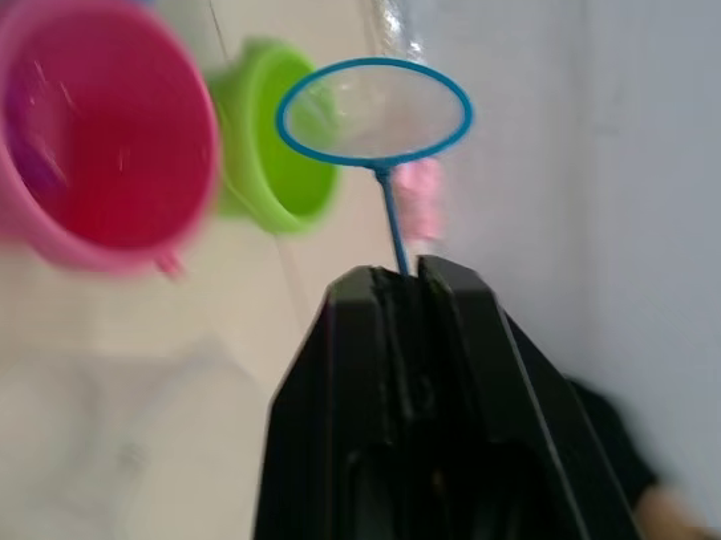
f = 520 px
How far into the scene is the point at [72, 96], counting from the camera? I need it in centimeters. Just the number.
22.7
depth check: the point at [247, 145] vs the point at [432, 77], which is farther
point at [247, 145]
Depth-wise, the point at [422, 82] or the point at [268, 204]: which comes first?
point at [422, 82]
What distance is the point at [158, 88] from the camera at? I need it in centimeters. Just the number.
22.9
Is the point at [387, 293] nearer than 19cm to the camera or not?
Yes
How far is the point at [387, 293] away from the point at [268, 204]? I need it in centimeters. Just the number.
22.5
